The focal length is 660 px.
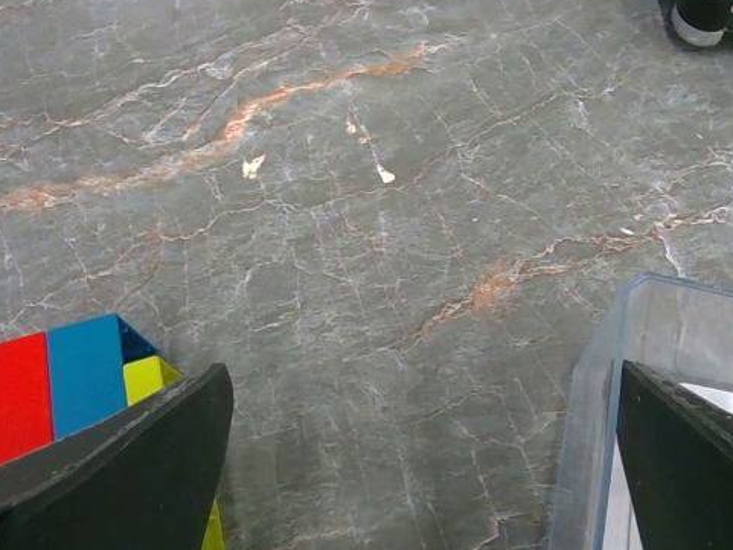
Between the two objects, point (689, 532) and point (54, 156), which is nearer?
point (689, 532)

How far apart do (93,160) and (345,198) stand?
0.304ft

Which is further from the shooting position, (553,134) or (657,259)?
(553,134)

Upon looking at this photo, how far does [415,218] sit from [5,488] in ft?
0.529

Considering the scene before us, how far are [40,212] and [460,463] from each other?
16.7cm

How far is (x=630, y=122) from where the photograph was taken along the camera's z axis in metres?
0.237

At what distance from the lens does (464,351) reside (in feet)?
0.671

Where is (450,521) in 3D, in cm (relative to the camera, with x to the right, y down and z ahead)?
(2.4, 7.0, 18.3)

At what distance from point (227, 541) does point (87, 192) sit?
13.1cm

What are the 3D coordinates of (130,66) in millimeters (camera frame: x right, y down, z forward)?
(-90, -80, 266)

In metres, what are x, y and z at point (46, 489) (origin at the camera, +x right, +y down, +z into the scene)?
(-0.039, 0.027, 0.084)

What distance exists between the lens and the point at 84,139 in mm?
253

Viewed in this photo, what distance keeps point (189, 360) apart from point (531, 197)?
125 millimetres

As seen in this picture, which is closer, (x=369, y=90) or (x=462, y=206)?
(x=462, y=206)

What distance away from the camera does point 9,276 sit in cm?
23.1

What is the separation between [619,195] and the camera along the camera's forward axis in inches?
8.82

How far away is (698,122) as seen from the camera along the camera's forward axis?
0.234 m

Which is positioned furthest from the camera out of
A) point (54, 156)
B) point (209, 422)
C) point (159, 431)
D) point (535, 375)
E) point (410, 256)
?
point (54, 156)

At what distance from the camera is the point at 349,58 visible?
0.260 meters

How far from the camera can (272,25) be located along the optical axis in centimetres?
27.1

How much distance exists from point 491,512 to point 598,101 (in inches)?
6.07

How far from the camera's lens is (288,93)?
0.255 m

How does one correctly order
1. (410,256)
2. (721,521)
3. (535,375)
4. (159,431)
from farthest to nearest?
(410,256), (535,375), (159,431), (721,521)
